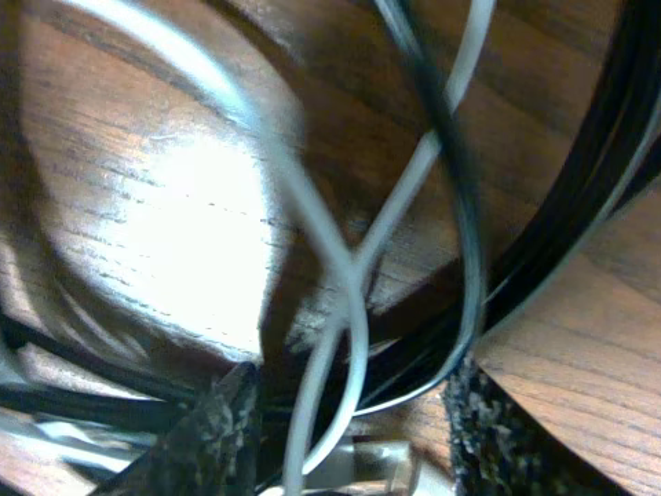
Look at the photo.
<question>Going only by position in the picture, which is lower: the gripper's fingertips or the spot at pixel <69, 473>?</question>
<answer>the spot at pixel <69, 473></answer>
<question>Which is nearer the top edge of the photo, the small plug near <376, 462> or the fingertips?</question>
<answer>the fingertips</answer>
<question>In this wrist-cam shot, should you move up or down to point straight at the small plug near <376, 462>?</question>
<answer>down</answer>
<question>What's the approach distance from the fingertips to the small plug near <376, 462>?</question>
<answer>9 mm</answer>
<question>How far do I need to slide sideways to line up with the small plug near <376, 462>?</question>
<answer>8 mm right</answer>
